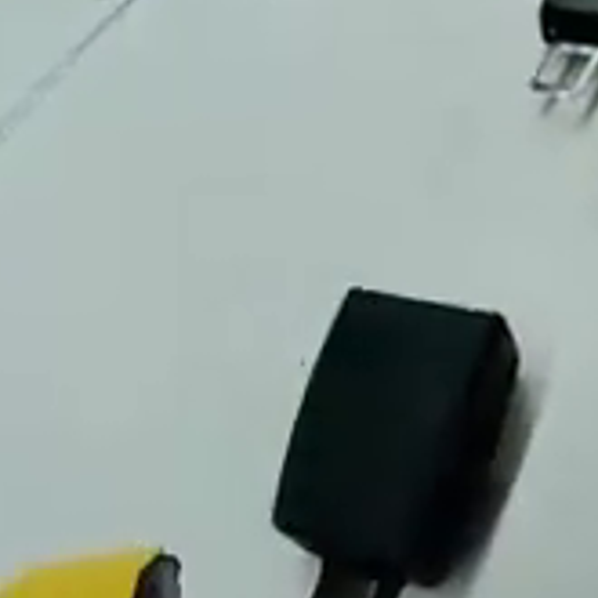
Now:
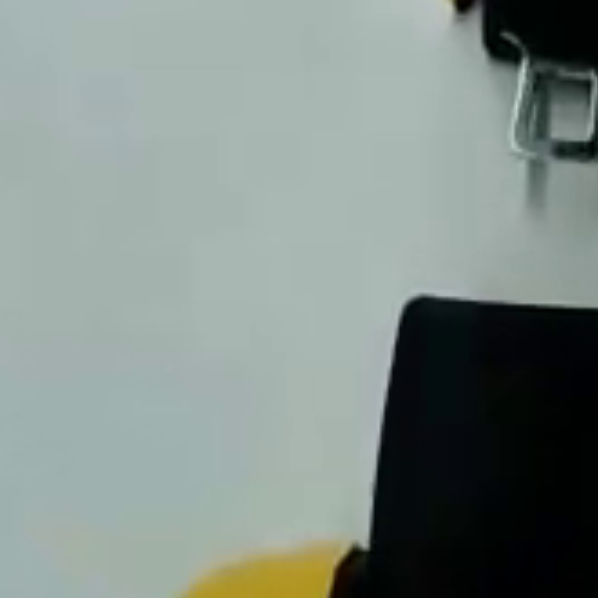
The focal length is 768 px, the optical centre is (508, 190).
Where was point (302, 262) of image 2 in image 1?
[355, 234]
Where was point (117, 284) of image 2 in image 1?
[241, 231]
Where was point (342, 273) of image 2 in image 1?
[376, 244]
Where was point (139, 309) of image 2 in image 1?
[250, 248]
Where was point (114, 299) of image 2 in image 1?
[237, 240]
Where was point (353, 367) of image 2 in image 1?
hidden
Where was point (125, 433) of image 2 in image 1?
[221, 316]
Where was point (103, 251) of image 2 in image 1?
[238, 211]
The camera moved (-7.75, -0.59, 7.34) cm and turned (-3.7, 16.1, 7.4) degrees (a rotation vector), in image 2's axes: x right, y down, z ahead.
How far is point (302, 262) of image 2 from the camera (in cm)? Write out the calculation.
Same point in image 1: (355, 234)
Lens distortion: too large to triangulate
Depth by eye ≈ 16.8 cm
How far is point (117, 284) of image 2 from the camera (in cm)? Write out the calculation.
Same point in image 1: (241, 231)
Lens distortion: too large to triangulate
Depth by eye ≈ 16.3 cm
